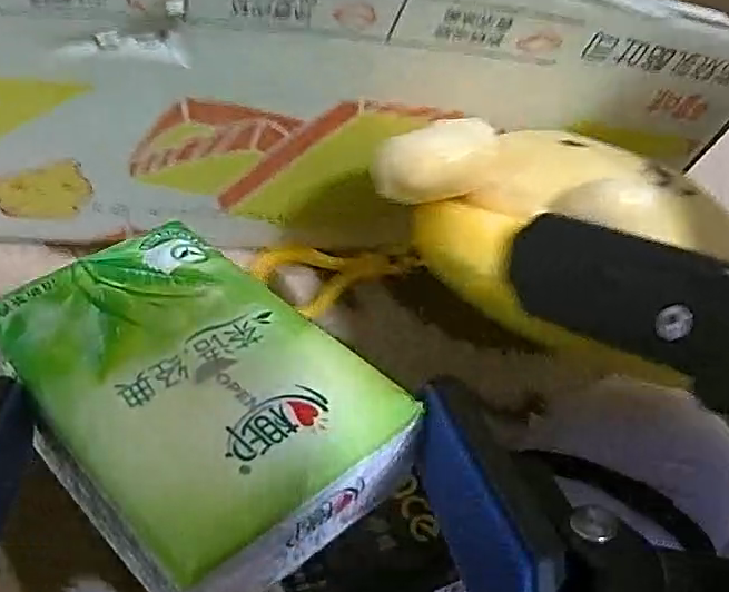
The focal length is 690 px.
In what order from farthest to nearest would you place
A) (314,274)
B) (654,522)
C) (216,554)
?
(314,274) → (654,522) → (216,554)

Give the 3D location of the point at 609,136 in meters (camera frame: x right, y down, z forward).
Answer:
(0.068, -0.041, 0.175)

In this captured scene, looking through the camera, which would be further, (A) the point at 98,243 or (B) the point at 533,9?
(A) the point at 98,243

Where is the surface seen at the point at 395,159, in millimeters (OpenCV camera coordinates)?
(6, -26, 130)

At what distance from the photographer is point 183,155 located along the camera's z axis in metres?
0.154

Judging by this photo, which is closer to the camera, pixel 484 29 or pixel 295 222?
pixel 484 29

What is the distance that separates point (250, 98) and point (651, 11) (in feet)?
0.299

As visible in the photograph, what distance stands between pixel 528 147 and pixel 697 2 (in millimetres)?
107

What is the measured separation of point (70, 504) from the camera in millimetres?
157

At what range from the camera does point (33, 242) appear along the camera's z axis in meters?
0.182

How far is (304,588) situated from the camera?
14.4cm

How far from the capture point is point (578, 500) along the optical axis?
6.43 inches

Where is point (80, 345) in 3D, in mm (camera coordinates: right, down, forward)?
(-50, 10, 114)

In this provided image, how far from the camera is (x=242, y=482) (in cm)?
10.0

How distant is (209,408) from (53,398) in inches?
1.05

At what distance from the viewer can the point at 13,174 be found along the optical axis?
0.149 meters

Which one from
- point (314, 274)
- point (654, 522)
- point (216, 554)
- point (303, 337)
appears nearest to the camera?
point (216, 554)

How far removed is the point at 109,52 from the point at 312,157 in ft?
0.190

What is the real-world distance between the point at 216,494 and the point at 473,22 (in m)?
0.099

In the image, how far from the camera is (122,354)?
0.114m

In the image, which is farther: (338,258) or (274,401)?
(338,258)

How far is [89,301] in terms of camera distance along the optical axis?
0.401 ft
